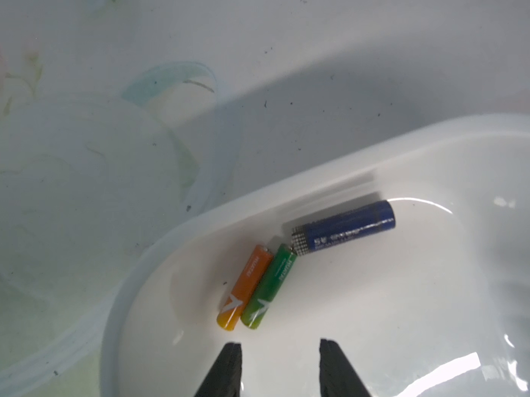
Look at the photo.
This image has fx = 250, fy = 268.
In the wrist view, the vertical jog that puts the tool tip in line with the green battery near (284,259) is 0.6 cm up.
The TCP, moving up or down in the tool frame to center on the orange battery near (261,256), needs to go 0.6 cm up.
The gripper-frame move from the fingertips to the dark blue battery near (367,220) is 3.9 cm right, 2.6 cm up and 3.6 cm forward.
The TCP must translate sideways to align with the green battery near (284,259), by 0.1 cm right.
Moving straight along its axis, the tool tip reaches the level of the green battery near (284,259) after 3.5 cm.
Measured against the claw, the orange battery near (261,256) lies left.
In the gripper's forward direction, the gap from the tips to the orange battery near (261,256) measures 3.7 cm.
